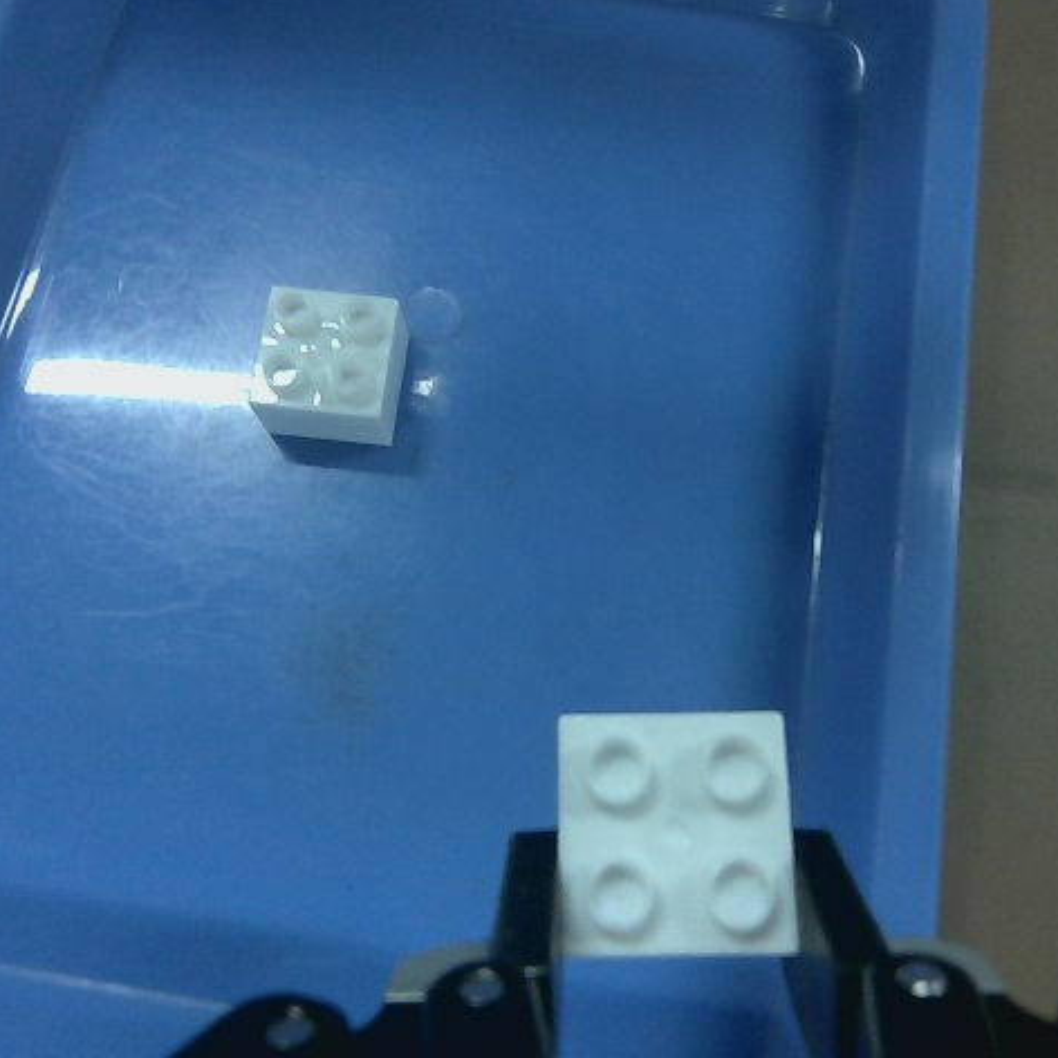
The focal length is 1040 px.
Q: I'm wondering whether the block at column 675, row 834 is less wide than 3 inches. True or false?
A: True.
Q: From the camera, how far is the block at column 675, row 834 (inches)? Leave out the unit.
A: 5.5
